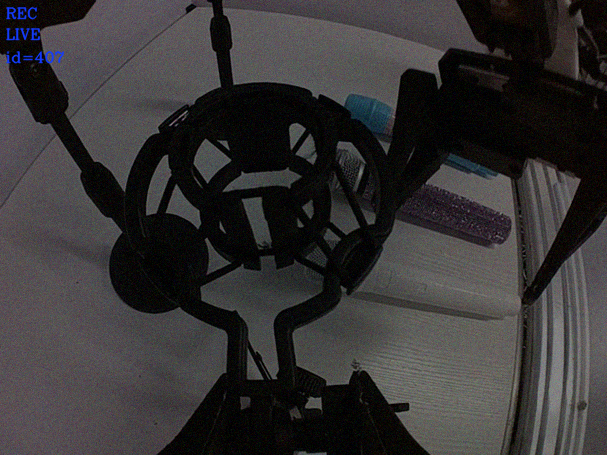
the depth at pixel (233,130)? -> 11.9 cm
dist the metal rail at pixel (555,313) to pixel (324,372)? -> 28.1 cm
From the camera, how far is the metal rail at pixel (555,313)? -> 28.4 cm
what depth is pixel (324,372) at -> 27.0 cm
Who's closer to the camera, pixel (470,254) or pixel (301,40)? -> pixel (470,254)
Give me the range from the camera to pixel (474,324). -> 29.2 cm
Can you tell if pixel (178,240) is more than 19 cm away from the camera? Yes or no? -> yes
